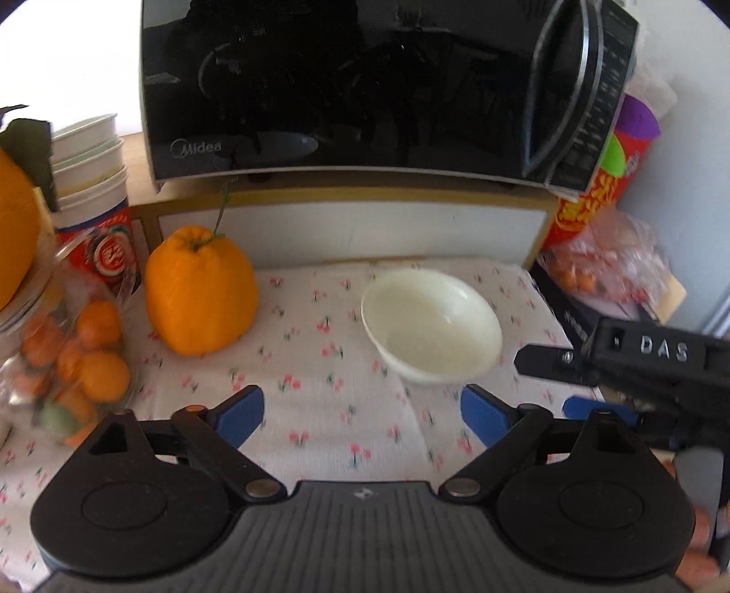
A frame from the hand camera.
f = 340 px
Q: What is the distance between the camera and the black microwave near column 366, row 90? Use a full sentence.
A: The z-distance from the camera to the black microwave near column 366, row 90 is 218mm.
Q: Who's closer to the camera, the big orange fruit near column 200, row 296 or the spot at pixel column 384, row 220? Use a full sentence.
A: Of the big orange fruit near column 200, row 296 and the spot at pixel column 384, row 220, nearest the camera position is the big orange fruit near column 200, row 296.
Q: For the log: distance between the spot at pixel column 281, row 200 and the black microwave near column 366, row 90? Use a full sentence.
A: Measured in 3D, the distance from the spot at pixel column 281, row 200 to the black microwave near column 366, row 90 is 137mm.
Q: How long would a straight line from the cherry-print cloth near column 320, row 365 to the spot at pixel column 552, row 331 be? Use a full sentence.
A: The straight-line distance between the cherry-print cloth near column 320, row 365 and the spot at pixel column 552, row 331 is 247mm.
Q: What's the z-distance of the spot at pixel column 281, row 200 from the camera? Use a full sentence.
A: The spot at pixel column 281, row 200 is at a depth of 312mm.
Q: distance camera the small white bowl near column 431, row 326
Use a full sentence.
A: The z-distance from the camera to the small white bowl near column 431, row 326 is 305mm.
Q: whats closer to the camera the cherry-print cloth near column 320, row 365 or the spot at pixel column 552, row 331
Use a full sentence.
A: Looking at the cherry-print cloth near column 320, row 365 and the spot at pixel column 552, row 331, what sits nearer the lens is the cherry-print cloth near column 320, row 365.
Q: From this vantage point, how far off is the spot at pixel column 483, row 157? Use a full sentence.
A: The z-distance from the camera to the spot at pixel column 483, row 157 is 278mm.
